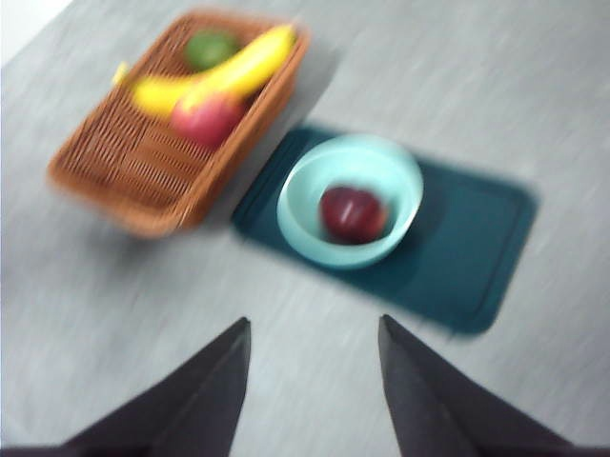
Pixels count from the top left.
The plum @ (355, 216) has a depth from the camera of 14.2 inches.
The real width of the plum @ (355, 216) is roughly 2.3 inches.
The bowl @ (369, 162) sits 15.8 inches from the camera.
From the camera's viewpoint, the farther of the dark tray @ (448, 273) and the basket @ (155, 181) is the basket.
